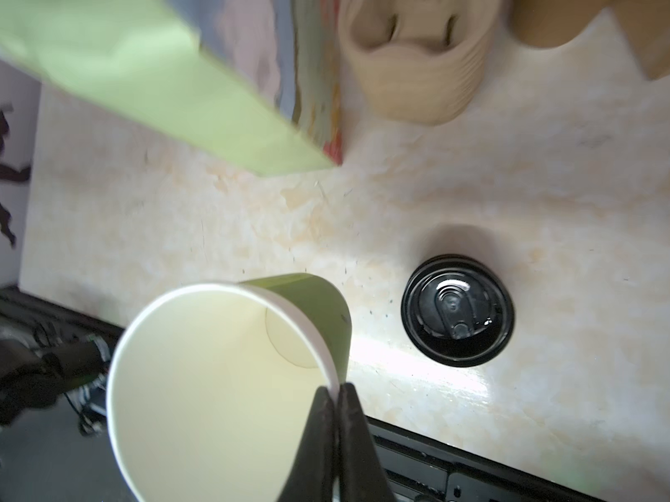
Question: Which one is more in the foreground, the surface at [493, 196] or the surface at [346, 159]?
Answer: the surface at [493, 196]

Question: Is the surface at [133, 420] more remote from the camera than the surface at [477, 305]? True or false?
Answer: false

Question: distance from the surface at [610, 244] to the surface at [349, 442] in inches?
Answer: 11.9 inches

